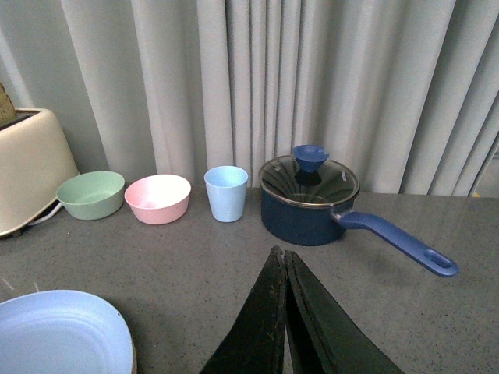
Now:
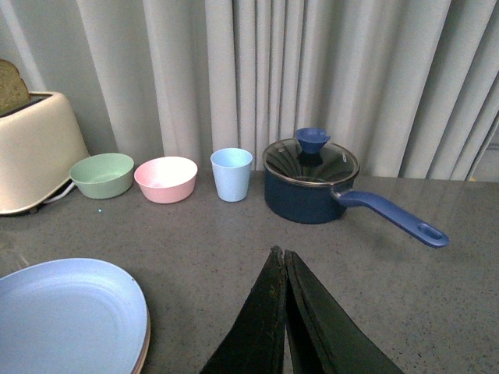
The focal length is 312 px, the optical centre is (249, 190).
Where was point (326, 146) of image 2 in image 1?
[325, 164]
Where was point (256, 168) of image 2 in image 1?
[252, 185]
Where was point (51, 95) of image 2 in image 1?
[38, 112]
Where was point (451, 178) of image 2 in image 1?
[453, 193]
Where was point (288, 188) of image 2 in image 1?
[285, 209]
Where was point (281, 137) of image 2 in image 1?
[278, 153]
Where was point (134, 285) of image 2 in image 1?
[119, 320]
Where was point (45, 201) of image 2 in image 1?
[30, 223]
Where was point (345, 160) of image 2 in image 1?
[344, 179]
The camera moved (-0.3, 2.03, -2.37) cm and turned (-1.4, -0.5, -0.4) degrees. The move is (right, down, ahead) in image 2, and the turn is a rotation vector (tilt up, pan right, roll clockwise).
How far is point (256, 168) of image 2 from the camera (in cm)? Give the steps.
In image 1: (252, 185)
Lens distortion: small
Corrected for the turn = (252, 185) rotated by (1.4, 0.5, 0.4) degrees = (255, 177)
Disparity in y = 177 − 168 = 9 px, too small to triangulate
Estimated depth ≈ 67.1 cm
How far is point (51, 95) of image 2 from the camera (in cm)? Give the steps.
In image 1: (38, 112)
Lens distortion: small
Corrected for the turn = (38, 112) rotated by (1.4, 0.5, 0.4) degrees = (41, 103)
Disparity in x = 41 − 51 = -10 px
Pixels from centre = 41 − 249 = -208 px
Depth = (focal length × move right − pixels from centre × move ahead) ÷ disparity = (312 × (-0.3) − (-208) × (-2.37)) ÷ (-10) = (-93.6 − 492.96) ÷ (-10) = -586.56 ÷ (-10) = 58.7 cm
